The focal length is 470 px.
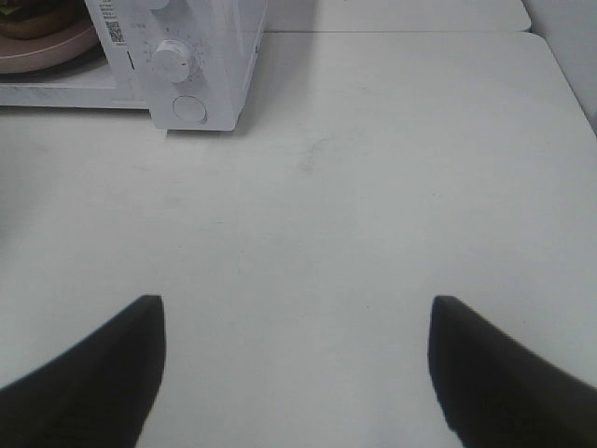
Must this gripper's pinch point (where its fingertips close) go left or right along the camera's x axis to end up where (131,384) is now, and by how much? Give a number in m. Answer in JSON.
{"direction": "left", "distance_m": 0.034}

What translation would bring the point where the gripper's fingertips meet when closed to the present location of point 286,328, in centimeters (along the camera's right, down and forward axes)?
(-1.0, 6.8, 26.1)

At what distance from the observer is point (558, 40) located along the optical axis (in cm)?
62.2

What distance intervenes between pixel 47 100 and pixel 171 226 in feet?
0.789

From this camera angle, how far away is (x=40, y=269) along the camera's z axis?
430 millimetres

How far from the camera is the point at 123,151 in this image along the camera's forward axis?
53.5 cm

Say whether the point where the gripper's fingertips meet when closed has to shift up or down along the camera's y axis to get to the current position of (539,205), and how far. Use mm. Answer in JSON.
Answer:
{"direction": "up", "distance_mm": 32}

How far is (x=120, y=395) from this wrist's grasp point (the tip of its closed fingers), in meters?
0.046

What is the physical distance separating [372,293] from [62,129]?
0.420 meters

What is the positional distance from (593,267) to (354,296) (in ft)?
0.690

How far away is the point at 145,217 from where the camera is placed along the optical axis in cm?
46.8

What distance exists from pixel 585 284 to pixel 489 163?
15.6cm

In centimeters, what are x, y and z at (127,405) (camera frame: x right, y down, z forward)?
(-3.4, 4.0, 9.5)

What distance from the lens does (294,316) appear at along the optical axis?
1.270ft

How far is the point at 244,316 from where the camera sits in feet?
1.279

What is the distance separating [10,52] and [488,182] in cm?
56.1

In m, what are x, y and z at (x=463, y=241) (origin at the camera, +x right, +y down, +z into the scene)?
(0.152, 0.032, 0.432)

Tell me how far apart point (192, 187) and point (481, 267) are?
0.967 ft

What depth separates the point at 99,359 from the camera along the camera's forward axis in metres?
0.084

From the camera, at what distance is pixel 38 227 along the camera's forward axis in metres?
0.465

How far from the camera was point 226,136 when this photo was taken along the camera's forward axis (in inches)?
21.50

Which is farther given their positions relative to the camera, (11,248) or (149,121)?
(149,121)

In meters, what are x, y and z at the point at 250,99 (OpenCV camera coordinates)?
(-0.061, -0.136, 0.592)

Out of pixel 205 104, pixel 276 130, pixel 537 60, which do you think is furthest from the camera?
pixel 537 60

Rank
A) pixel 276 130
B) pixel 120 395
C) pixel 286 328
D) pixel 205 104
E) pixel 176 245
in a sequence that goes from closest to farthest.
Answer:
1. pixel 120 395
2. pixel 286 328
3. pixel 176 245
4. pixel 205 104
5. pixel 276 130

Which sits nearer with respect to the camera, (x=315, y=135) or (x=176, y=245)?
(x=176, y=245)

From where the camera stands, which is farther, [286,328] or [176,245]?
[176,245]
